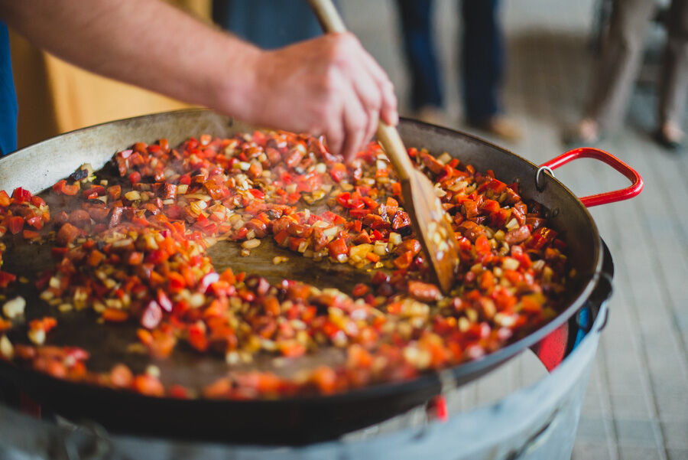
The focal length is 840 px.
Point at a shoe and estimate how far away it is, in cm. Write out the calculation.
Location: (501, 128)
Edge pixels: (469, 123), (522, 134)
Span in the image = √((522 − 469)² + (134 − 123)²) = 54 px
Physical span ≈ 18.0 cm
Depth = focal length × physical span ÷ span in the image = 840 × 18.0 ÷ 54 = 280.0 cm
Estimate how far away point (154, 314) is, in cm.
106.9
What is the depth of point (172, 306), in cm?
108.7
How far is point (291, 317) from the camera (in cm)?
107.3
